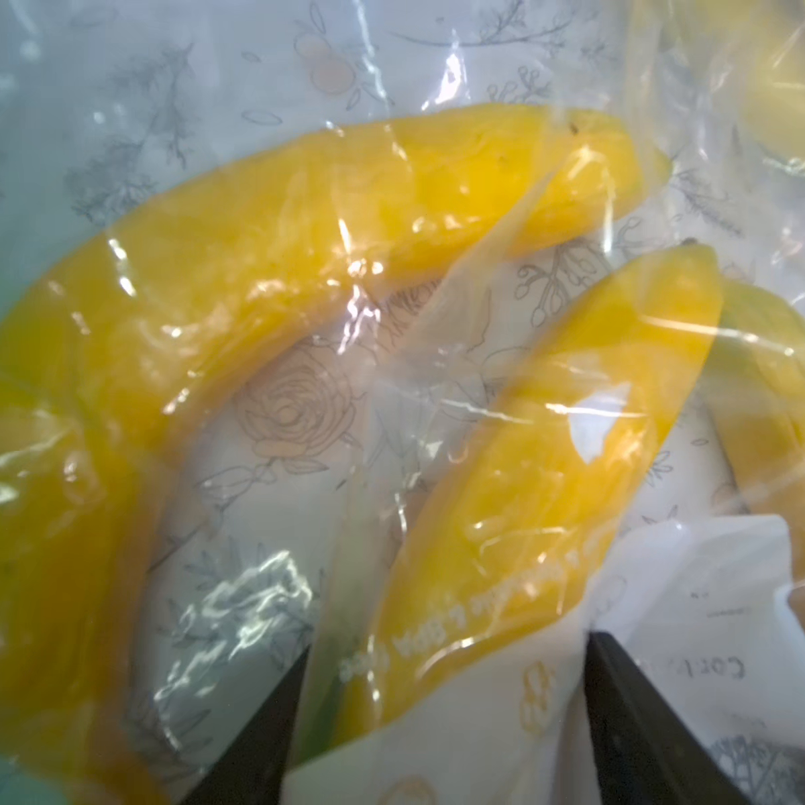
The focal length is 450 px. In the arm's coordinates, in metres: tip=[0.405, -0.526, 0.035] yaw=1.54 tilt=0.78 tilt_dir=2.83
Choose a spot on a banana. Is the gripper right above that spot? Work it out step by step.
Banana: at (343, 216)
Going straight down, the gripper lands at: (445, 645)
Offset right in the image ≈ -0.028 m
Offset up in the image ≈ 0.084 m
Image right, in the arm's axes = (cos(yaw), sin(yaw)) = (cos(1.54), sin(1.54)) = (0.031, 1.000)
Image up, in the arm's axes = (-sin(yaw), cos(yaw)) = (-1.000, 0.031)
Move = offset right · image right + offset up · image up = -0.028 · (0.031, 1.000) + 0.084 · (-1.000, 0.031) = (-0.085, -0.025) m
Target = tip + move = (0.405, -0.526) + (-0.085, -0.025) = (0.320, -0.551) m
Length of the move = √((-0.085)² + (-0.025)²) = 0.089 m
Lined up (within 0.02 m)? 0.089 ≥ 0.02, so no
